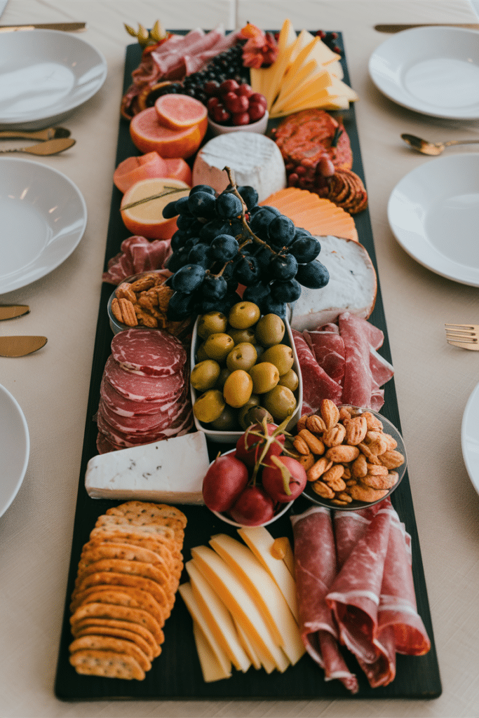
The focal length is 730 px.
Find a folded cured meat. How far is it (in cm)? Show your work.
Pixel: (317, 591)
Edges: (308, 509), (331, 680)
Apparent size = √((331 - 308)² + (680 - 509)²) = 173 px
True size ≈ 13.3 cm
Depth = focal length × true size / apparent size = 730 × 13.3 / 173 = 56.1 cm
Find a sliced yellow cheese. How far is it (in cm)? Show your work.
Pixel: (261, 594)
Edges: (222, 533), (301, 654)
Apparent size = √((301 - 222)² + (654 - 533)²) = 145 px
True size ≈ 11.1 cm
Depth = focal length × true size / apparent size = 730 × 11.1 / 145 = 55.9 cm
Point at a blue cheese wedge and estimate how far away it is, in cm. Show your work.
Pixel: (152, 472)
Edges: (85, 480), (208, 463)
Apparent size = √((208 - 85)² + (480 - 463)²) = 124 px
True size ≈ 10.6 cm
Depth = focal length × true size / apparent size = 730 × 10.6 / 124 = 62.4 cm
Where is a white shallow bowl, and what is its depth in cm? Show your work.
Pixel: (237, 435)
Edges: (193, 416), (299, 364)
Apparent size = √((299 - 193)² + (416 - 364)²) = 118 px
True size ≈ 10.1 cm
Depth = focal length × true size / apparent size = 730 × 10.1 / 118 = 62.5 cm
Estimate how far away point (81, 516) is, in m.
0.633
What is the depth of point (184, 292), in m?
0.626
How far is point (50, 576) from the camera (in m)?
0.612
